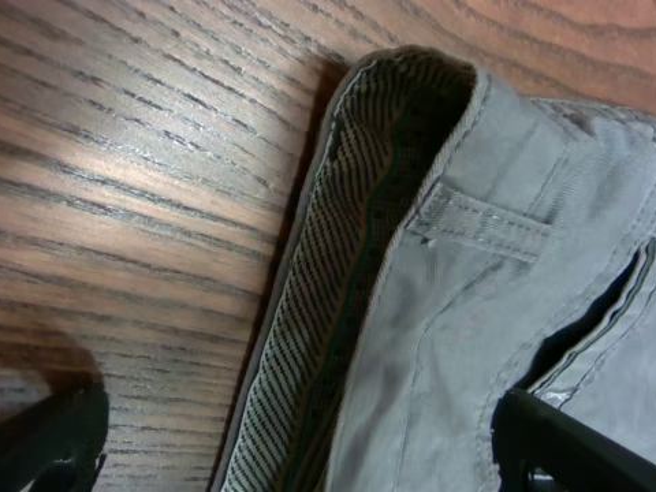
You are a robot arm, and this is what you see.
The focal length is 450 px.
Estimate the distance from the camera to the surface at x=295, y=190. 10.8 centimetres.
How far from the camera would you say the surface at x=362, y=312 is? 10.7 centimetres.
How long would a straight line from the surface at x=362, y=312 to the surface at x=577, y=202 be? 6.5 centimetres.
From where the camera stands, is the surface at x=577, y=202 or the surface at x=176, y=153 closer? The surface at x=176, y=153.
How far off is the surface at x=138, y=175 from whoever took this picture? 8.8 centimetres.
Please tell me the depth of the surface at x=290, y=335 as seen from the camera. 11.1 centimetres.
